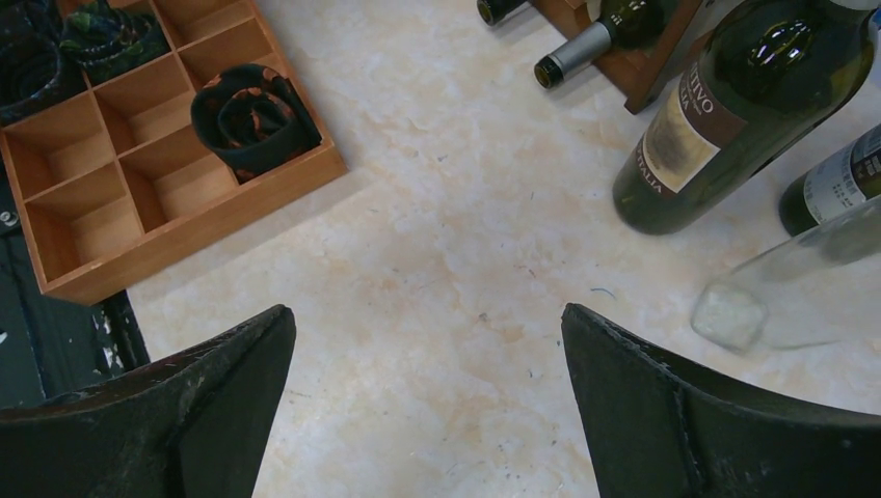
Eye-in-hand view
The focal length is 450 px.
Which way should the wrist camera pan, right or left, to bring the wooden compartment tray @ (111, 144) to the middle of the image?
[1] left [2] right
1

To centre the wooden compartment tray @ (111, 144) in a zoomed-in view, which direction should the image itself be dragged, right or left?
[1] right [2] left
1

